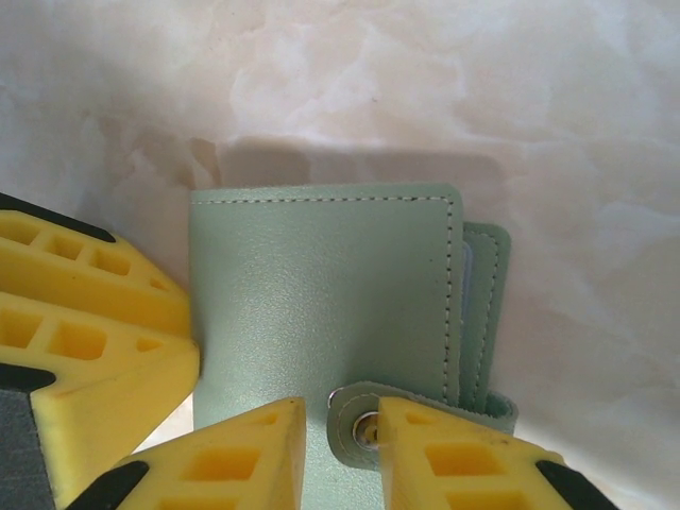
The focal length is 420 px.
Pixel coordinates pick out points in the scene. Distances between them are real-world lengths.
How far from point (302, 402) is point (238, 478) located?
0.071 feet

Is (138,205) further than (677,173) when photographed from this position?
Yes

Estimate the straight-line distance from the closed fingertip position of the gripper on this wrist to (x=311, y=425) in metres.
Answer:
0.013

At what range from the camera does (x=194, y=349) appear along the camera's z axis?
0.349ft

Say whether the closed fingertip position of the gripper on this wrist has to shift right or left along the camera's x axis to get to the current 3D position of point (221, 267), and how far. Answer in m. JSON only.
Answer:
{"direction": "left", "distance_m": 0.030}

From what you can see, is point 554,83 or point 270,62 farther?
point 270,62

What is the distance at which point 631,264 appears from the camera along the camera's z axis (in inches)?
3.61

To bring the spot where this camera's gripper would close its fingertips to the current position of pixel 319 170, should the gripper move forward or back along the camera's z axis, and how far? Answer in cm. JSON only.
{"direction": "forward", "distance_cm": 1.9}

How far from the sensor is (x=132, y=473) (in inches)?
2.39

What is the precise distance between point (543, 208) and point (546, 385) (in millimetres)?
43

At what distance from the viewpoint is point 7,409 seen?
0.236 feet

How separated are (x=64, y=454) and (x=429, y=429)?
69mm

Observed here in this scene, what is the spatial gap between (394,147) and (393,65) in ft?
0.064

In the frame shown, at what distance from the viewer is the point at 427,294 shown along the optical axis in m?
0.090

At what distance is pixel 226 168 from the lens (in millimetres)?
121

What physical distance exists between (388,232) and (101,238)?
3.43 inches

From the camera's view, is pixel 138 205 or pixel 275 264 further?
pixel 138 205

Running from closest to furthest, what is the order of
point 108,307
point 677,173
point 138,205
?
point 677,173
point 108,307
point 138,205

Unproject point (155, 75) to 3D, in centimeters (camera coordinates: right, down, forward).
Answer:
(-5.5, -5.5, 12.4)

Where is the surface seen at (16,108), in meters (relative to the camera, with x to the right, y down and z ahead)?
(-0.114, -0.053, 0.145)

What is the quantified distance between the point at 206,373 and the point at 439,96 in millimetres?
92

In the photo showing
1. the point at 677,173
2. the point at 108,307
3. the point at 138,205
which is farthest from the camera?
the point at 138,205

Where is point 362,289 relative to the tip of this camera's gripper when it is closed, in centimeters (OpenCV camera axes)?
(0.4, -2.9, 0.1)

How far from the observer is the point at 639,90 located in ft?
0.284

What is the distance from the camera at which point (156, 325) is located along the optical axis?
116 millimetres

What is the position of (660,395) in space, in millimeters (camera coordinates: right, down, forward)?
(73, 31, 94)

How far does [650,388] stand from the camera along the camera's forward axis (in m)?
0.094
